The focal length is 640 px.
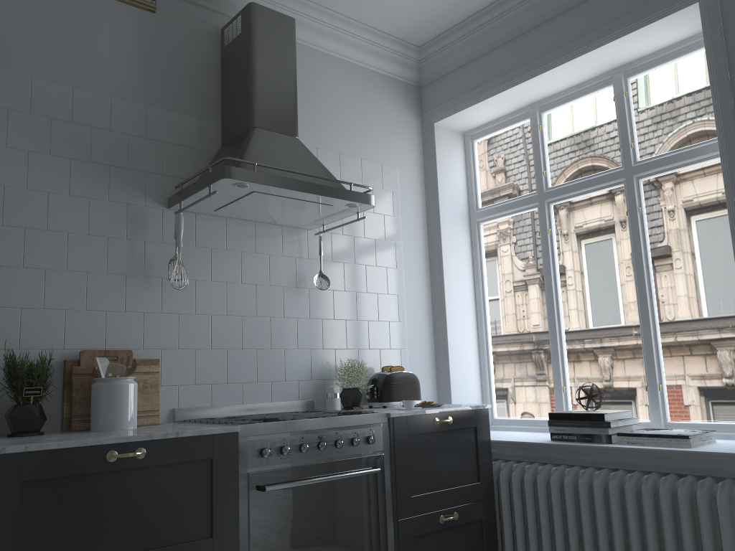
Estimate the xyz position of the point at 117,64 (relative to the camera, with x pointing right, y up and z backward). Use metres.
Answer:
(-1.18, 0.99, -3.00)

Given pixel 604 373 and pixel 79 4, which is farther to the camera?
pixel 604 373

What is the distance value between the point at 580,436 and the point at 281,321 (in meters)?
1.63

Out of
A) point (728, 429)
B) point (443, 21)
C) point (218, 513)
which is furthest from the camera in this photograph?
point (443, 21)

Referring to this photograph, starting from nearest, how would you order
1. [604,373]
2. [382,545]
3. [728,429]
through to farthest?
[382,545], [728,429], [604,373]

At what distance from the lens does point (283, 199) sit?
2.97 metres

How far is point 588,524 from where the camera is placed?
116 inches

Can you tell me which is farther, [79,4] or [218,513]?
[79,4]

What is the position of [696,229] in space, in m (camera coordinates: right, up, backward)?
(1.68, 0.23, -3.24)

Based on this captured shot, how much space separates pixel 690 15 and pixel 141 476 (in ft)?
10.5

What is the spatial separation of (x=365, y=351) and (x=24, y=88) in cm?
215

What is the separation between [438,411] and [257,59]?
1947mm

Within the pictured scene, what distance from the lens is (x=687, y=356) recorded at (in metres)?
3.23

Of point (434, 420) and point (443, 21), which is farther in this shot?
point (443, 21)

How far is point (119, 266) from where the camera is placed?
2858 mm

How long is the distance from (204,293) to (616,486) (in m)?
2.12

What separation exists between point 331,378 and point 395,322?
60cm

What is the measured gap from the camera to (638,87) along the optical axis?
3.54m

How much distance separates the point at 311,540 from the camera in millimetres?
2577

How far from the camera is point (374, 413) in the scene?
2.89 meters

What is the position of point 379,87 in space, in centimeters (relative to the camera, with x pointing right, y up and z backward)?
(8, 122, -412)

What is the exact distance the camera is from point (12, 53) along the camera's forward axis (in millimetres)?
2705

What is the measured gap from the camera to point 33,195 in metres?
2.67
